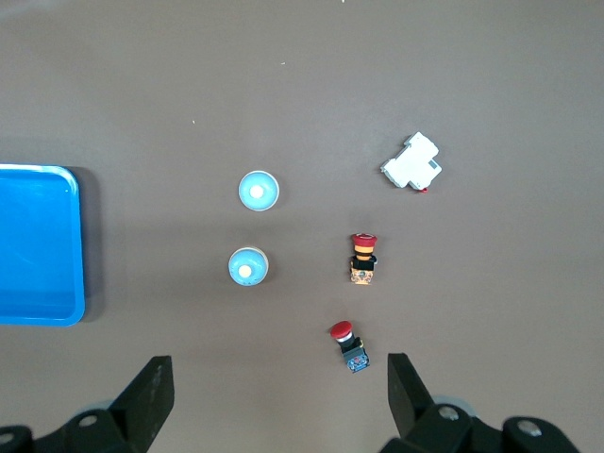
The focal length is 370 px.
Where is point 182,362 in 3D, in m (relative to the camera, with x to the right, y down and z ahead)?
(-0.213, 0.236, 0.636)

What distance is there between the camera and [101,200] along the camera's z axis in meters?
0.599

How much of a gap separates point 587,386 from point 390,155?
52.2 centimetres

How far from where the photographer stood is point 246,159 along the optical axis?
58.4cm

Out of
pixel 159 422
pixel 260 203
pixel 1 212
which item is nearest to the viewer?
pixel 159 422

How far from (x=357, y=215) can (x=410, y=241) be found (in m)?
0.096

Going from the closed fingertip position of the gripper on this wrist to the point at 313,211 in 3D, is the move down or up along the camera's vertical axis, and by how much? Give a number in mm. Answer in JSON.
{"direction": "up", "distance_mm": 86}

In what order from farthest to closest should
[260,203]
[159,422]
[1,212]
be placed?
[1,212] > [260,203] > [159,422]

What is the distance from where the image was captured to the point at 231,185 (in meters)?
0.590

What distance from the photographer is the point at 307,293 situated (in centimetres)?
61.2

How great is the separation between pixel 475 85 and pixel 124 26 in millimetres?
550

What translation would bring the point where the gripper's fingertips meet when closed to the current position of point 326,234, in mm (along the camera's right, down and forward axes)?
(46, -49, 434)

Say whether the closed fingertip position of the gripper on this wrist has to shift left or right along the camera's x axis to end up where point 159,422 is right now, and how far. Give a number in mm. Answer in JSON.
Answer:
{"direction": "left", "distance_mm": 42}

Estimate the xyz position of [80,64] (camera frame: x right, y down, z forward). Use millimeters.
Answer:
(-352, -258, 570)

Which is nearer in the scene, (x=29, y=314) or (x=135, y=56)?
(x=135, y=56)

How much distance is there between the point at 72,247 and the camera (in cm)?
57.8

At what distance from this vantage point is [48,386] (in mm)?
650

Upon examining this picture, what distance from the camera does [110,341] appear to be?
2.079 feet

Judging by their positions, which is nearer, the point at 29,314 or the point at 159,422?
the point at 159,422

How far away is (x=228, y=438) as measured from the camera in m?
0.654

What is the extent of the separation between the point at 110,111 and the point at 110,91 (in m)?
0.032

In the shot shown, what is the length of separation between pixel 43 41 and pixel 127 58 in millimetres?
134

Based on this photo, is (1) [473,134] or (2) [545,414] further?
(2) [545,414]

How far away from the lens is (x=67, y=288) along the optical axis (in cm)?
61.9

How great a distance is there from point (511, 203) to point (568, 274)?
155 mm

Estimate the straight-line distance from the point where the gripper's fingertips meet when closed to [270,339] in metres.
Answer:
0.482

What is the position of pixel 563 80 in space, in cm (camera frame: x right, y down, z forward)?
(39.7, -22.6, 55.4)
